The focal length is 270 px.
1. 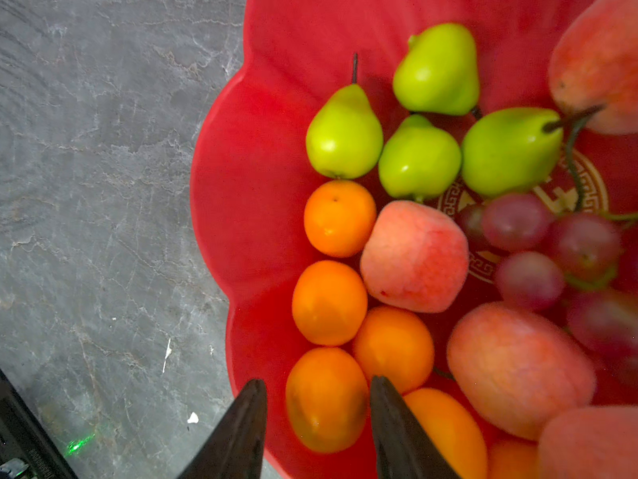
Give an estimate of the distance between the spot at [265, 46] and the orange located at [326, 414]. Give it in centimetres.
12.8 centimetres
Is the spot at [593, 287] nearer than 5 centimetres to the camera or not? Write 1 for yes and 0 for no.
0
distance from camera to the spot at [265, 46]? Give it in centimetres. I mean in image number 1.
10.3 centimetres
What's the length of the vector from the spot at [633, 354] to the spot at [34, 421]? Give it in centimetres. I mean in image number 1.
43.2 centimetres
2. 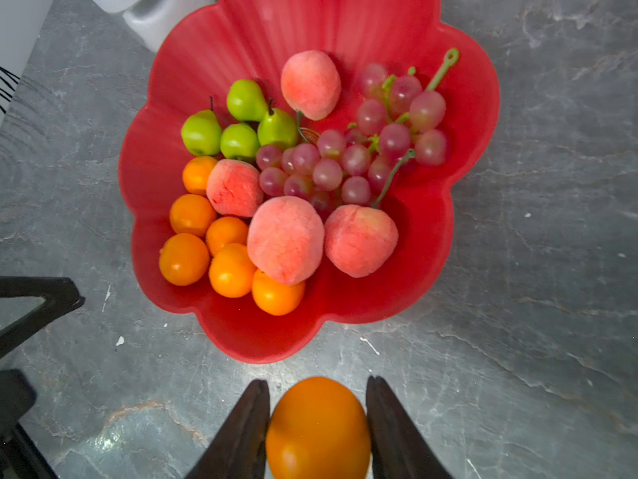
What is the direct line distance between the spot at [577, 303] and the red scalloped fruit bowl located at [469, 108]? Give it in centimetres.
11.7 centimetres
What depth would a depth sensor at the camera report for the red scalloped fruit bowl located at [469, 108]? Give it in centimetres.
14.0 centimetres
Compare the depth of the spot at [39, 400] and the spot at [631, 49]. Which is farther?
the spot at [39, 400]
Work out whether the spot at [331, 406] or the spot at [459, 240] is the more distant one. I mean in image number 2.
the spot at [459, 240]
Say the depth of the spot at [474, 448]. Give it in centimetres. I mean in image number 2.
15.5 centimetres
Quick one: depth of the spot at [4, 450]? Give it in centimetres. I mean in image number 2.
26.8 centimetres
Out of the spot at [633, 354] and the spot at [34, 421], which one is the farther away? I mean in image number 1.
the spot at [34, 421]
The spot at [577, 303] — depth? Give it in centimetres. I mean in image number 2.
14.9 centimetres
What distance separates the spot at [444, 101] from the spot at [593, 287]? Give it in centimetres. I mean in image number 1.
7.5 centimetres
